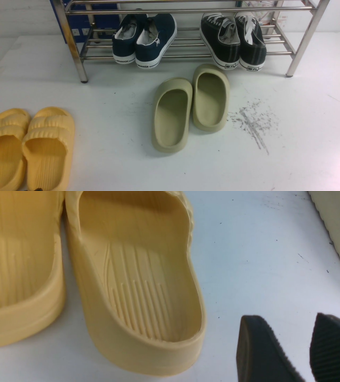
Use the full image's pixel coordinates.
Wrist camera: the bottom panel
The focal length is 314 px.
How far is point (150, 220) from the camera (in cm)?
28.5
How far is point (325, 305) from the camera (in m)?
0.293
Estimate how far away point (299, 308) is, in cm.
28.0
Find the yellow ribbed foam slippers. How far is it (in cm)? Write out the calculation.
Pixel: (132, 264)
Edges: (71, 262), (190, 247)
Size in pixels = √((190 − 71)² + (262 − 247)²) = 120 px
True size ≈ 9.4 cm
Depth = focal length × true size / size in pixels = 314 × 9.4 / 120 = 24.6 cm
